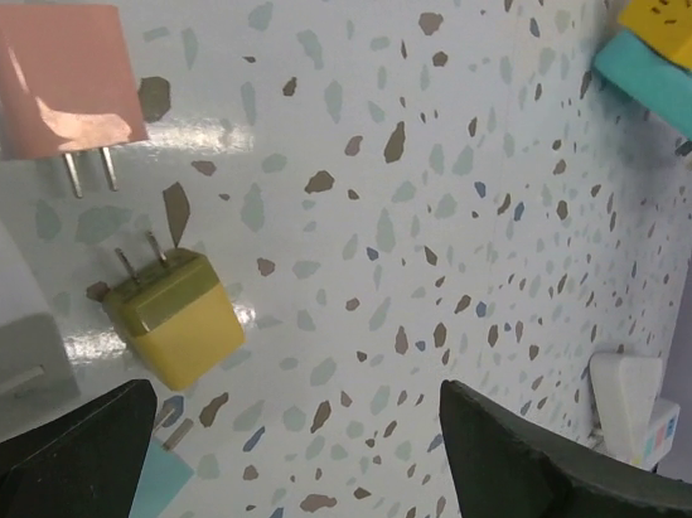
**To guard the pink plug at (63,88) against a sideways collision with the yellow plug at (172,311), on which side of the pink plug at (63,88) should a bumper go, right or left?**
right

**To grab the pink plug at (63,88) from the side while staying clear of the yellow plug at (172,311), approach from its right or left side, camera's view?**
left

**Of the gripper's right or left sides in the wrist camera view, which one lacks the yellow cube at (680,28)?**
left

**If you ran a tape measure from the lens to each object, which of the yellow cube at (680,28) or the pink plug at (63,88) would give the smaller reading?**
the pink plug

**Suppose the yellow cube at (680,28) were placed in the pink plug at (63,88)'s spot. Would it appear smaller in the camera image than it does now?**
no

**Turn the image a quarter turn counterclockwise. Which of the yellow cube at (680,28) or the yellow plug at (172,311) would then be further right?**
the yellow plug

